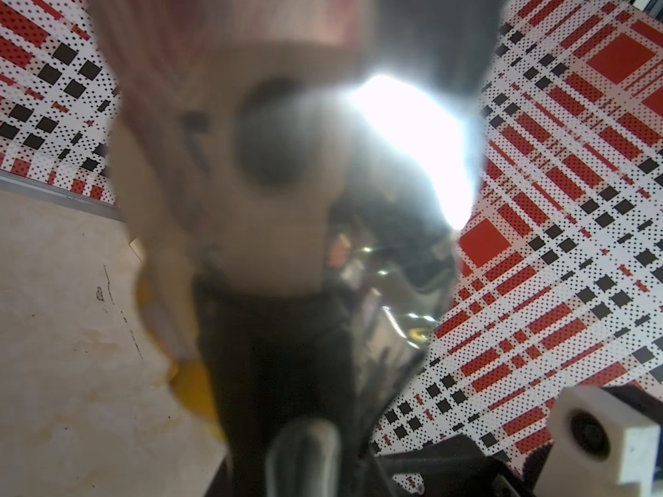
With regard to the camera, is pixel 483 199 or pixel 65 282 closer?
pixel 65 282

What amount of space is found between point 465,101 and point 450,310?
0.621m

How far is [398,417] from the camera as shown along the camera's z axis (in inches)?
26.08

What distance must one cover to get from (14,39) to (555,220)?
84.6cm

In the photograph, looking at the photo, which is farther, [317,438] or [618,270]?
[618,270]

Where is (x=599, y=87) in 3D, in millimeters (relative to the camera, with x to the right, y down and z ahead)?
(490, -280, 641)

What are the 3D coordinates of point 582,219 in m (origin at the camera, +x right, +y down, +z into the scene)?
(0.444, -0.048, 0.616)

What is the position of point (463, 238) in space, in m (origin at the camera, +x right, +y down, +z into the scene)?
(0.265, -0.020, 0.674)

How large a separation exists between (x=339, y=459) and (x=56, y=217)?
0.522 m

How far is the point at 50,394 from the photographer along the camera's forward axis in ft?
0.915

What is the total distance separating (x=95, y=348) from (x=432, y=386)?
0.588 m

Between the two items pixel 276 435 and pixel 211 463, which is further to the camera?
pixel 211 463

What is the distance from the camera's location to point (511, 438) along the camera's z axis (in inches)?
23.62

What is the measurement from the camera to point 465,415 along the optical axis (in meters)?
0.626

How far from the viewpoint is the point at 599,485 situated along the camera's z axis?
163 millimetres

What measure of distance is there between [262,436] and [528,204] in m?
0.711

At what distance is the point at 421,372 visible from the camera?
0.661 metres

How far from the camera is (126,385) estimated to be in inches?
13.75

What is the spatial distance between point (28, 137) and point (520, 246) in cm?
83.2

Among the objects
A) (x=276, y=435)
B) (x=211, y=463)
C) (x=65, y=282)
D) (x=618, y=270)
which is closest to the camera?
(x=276, y=435)

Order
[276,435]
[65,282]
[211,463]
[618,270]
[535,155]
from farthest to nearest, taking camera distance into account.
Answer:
[535,155] > [618,270] > [211,463] > [65,282] > [276,435]

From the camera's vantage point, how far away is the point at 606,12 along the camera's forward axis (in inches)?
25.88

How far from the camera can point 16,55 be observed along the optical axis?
328 mm
